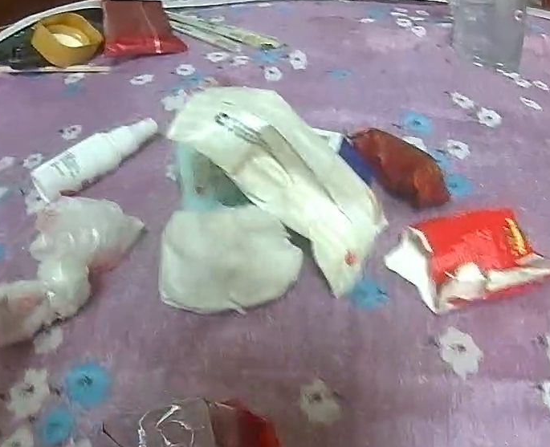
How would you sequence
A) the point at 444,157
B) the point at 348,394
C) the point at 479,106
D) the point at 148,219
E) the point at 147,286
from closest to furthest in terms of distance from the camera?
1. the point at 348,394
2. the point at 147,286
3. the point at 148,219
4. the point at 444,157
5. the point at 479,106

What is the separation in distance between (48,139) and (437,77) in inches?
14.31

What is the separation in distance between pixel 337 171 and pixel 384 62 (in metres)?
0.284

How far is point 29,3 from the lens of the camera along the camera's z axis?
83.4 centimetres

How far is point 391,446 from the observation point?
0.193 meters

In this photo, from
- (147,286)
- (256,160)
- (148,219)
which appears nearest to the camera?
(256,160)

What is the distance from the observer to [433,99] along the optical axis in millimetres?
420

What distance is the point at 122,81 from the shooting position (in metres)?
0.468

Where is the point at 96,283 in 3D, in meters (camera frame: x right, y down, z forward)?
(-0.101, 0.032, 0.267)

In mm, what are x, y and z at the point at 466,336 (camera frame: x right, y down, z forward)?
(100, 51, 236)

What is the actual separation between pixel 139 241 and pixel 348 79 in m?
0.260

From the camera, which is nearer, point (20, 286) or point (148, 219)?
point (20, 286)

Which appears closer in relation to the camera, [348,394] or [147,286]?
[348,394]

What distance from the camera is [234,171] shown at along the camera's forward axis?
0.232 metres

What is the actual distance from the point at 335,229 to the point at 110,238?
11.8 cm

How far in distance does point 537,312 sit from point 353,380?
0.395ft

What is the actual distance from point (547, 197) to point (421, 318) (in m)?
0.167

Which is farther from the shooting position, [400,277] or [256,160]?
[400,277]

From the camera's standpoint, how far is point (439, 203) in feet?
1.018

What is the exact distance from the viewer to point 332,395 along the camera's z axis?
212mm

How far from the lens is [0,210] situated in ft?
1.070

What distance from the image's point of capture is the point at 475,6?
0.476 m

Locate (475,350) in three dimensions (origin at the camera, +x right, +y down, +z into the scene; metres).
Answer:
(0.103, 0.056, 0.230)
